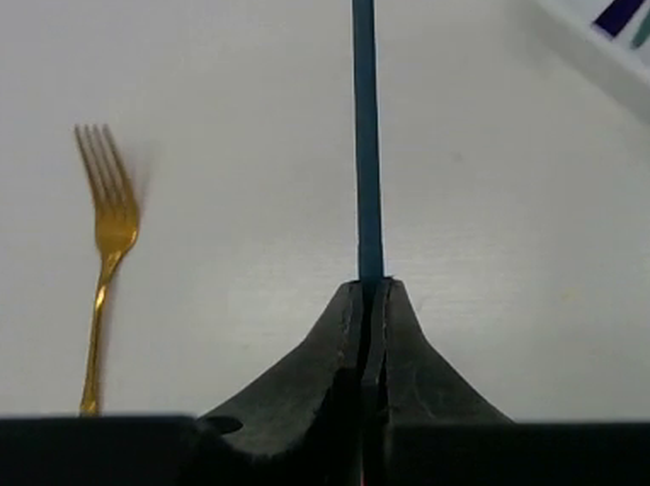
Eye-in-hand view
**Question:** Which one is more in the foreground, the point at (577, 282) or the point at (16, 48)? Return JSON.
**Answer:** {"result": "point at (577, 282)"}

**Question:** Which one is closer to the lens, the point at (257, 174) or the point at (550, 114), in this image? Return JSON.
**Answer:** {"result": "point at (550, 114)"}

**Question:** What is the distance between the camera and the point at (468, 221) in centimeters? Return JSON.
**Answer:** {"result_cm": 28.1}

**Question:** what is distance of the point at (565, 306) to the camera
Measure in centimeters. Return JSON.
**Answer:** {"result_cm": 26.1}

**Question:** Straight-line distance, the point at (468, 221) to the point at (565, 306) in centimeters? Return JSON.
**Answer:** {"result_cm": 5.3}

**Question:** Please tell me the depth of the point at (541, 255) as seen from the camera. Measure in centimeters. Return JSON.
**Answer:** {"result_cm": 26.7}

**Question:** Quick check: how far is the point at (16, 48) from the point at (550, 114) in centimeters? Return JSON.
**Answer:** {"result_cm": 30.7}

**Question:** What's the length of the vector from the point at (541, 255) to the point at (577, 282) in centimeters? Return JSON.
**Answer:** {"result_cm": 1.8}

